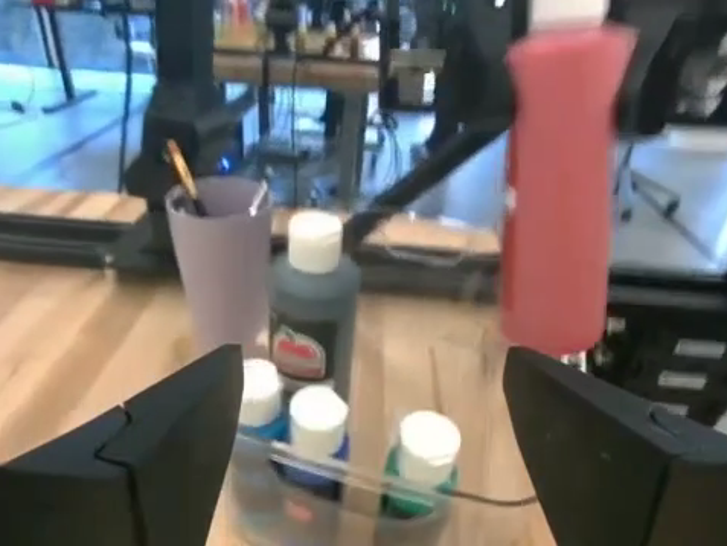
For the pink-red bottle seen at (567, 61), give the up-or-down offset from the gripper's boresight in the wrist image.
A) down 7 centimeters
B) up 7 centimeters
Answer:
B
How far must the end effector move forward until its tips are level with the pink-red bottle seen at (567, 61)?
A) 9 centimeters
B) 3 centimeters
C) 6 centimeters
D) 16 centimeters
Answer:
A
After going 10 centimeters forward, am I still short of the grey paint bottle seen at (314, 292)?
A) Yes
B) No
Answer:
A
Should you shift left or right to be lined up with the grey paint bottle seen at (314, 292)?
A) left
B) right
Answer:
A
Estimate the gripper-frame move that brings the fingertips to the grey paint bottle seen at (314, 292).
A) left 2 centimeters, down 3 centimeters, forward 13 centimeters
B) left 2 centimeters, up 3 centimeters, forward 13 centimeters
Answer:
A
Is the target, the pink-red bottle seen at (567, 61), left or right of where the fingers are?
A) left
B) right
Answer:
B
